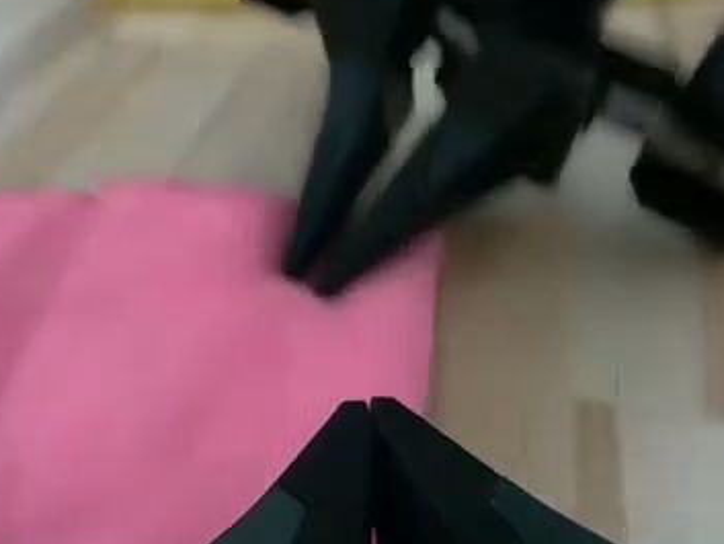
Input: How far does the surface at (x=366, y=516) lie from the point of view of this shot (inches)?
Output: 2.6 inches
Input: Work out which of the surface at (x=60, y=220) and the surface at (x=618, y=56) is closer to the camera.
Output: the surface at (x=618, y=56)
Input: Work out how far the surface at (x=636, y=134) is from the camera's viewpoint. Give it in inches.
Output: 7.2 inches
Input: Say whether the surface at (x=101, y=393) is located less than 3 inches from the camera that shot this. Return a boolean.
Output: false
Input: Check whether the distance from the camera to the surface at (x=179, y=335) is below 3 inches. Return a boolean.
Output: false
